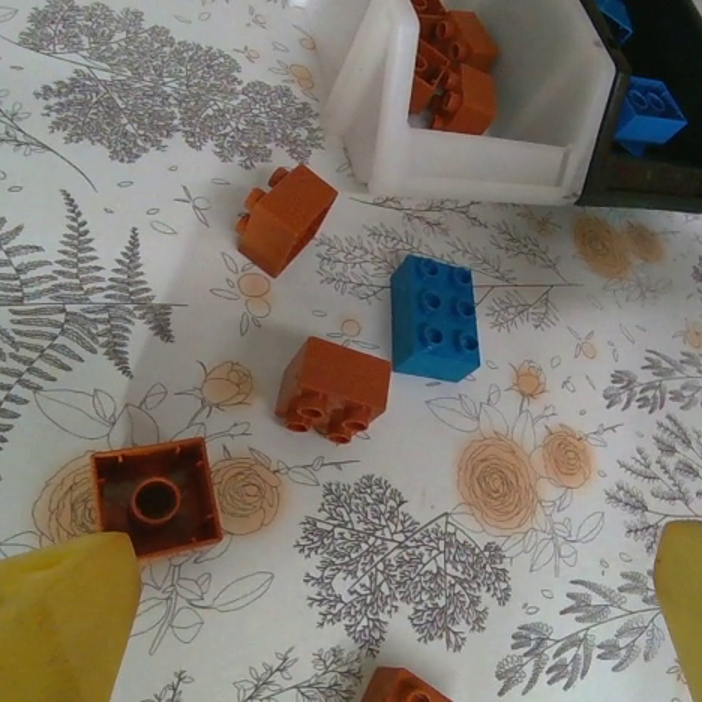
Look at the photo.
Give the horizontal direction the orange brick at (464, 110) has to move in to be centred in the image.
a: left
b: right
a
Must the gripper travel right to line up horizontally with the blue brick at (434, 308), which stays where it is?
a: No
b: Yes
b
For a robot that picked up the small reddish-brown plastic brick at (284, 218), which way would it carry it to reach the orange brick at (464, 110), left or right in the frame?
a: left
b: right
b
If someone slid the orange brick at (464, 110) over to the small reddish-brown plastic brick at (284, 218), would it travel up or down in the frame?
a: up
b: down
b
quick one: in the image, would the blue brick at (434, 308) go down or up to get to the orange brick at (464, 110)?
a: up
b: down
a
